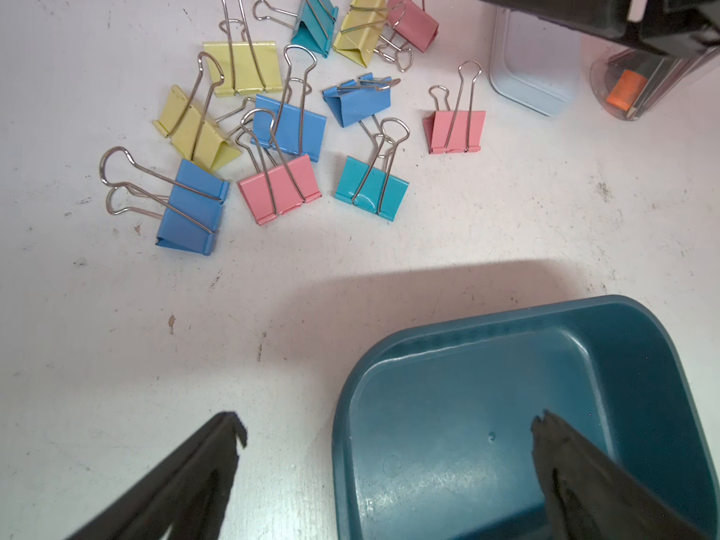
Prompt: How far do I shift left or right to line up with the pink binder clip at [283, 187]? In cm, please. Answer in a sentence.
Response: To line the gripper up with the pink binder clip at [283, 187], it needs to move 7.1 cm left.

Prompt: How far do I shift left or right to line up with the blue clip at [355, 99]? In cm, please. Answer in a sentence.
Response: To line the gripper up with the blue clip at [355, 99], it needs to move 2.2 cm left.

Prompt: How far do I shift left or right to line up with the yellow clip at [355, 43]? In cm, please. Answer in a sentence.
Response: To line the gripper up with the yellow clip at [355, 43], it needs to move 2.3 cm left.

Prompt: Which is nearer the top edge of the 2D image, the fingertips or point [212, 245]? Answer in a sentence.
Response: Point [212, 245] is closer to the top edge than the fingertips.

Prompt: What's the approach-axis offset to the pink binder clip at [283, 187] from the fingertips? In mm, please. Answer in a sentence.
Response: The forward offset of the pink binder clip at [283, 187] from the gripper's fingertips along the gripper's pointing direction is 161 mm.

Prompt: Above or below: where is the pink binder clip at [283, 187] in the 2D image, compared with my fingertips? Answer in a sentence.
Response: In the 2D image, the pink binder clip at [283, 187] is above the fingertips.

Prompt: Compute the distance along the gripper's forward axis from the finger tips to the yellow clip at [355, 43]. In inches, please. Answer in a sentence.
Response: The forward distance from the fingertips along the gripper's pointing direction to the yellow clip at [355, 43] is 10.0 in.

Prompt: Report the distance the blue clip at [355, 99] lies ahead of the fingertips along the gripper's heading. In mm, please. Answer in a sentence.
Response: The approach depth from the fingertips to the blue clip at [355, 99] is about 218 mm.

